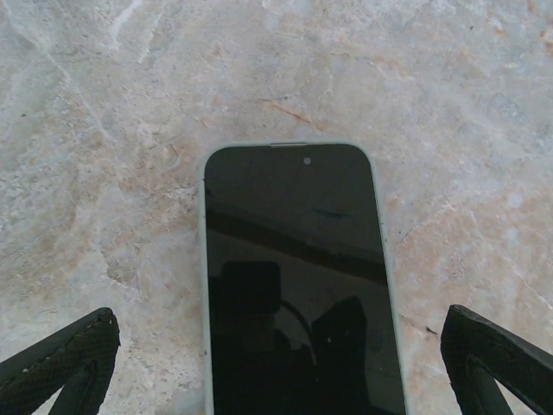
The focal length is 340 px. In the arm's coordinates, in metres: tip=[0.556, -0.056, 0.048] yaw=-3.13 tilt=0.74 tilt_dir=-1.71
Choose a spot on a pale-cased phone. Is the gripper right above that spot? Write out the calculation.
Pale-cased phone: pixel (294, 286)
Going straight down, the gripper lands at: (269, 318)
Error right in the picture ≈ 0.009 m
Error up in the picture ≈ 0.012 m
Picture right, in the arm's axes = (cos(yaw), sin(yaw)) = (cos(-3.13), sin(-3.13)) = (-1.000, -0.012)
Picture up, in the arm's axes = (-sin(yaw), cos(yaw)) = (0.012, -1.000)
Move = error right × picture right + error up × picture up = 0.009 × (-1.000, -0.012) + 0.012 × (0.012, -1.000) = (-0.009, -0.012) m
Goal = tip + move = (0.556, -0.056) + (-0.009, -0.012) = (0.547, -0.068) m
Distance to move = √((-0.009)² + (-0.012)²) = 0.015 m
Lined up (within 0.02 m)? 0.015 < 0.02, so yes
